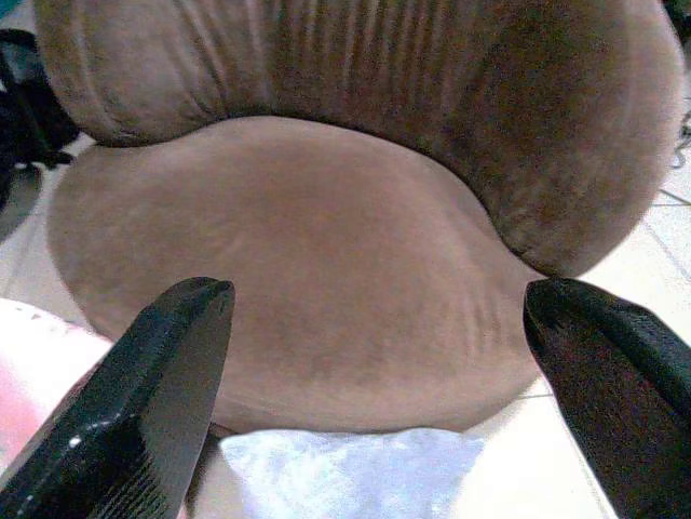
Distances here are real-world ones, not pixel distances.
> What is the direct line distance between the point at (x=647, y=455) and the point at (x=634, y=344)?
0.7 inches
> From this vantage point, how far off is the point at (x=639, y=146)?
19.0 inches
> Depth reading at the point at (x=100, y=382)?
2.4 inches
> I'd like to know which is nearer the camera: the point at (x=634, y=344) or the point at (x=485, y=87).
the point at (x=634, y=344)
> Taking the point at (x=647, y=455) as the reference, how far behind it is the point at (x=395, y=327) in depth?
17.4 inches
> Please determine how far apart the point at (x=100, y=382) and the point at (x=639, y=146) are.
22.6 inches
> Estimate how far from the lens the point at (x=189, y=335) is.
2.9 inches
